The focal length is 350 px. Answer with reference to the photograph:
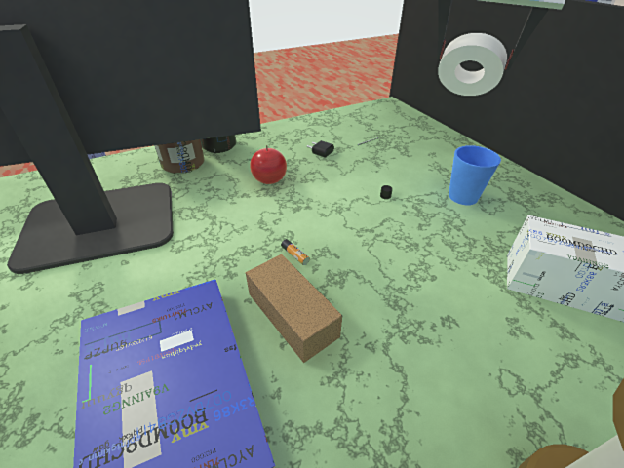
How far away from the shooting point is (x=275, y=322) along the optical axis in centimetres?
41.2

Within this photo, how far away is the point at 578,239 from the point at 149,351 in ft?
1.680

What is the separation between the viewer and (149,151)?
2.439 feet

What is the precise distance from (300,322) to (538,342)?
0.279 metres

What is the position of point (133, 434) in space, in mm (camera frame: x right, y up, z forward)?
(-155, -173, 304)

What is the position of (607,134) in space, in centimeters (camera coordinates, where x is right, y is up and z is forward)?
(47.0, 15.9, 55.9)

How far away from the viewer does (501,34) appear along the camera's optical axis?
66.0 centimetres

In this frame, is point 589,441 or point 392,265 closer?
point 589,441

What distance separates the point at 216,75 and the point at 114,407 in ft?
1.328

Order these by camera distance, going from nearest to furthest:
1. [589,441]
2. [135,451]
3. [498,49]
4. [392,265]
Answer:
[135,451] < [589,441] < [498,49] < [392,265]

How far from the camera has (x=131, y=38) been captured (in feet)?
1.374

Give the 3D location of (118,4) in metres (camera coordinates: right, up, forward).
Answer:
(-0.217, 0.258, 0.395)

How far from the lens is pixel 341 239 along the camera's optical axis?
54.0 centimetres

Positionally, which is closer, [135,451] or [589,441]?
[135,451]

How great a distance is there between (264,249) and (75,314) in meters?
0.251

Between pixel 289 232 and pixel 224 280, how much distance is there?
129mm

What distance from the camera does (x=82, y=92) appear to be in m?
0.438

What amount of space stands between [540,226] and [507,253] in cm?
8.0

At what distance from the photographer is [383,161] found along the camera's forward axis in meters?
0.718

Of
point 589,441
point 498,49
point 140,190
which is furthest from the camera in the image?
point 140,190

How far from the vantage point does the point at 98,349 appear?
0.364m

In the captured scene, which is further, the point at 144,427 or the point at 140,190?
the point at 140,190

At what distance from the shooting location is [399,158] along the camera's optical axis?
727 millimetres
